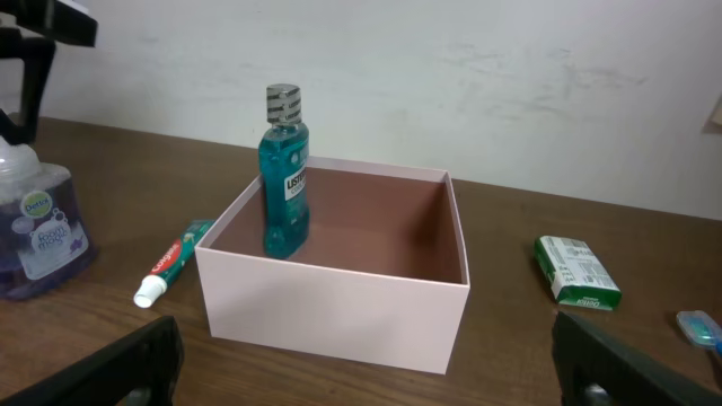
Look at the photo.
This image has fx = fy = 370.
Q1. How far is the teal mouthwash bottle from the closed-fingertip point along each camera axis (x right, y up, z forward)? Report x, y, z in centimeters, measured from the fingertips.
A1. (-6.6, 8.8, 23.8)

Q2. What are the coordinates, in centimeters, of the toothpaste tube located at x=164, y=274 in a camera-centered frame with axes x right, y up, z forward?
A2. (-18.0, -6.8, 33.8)

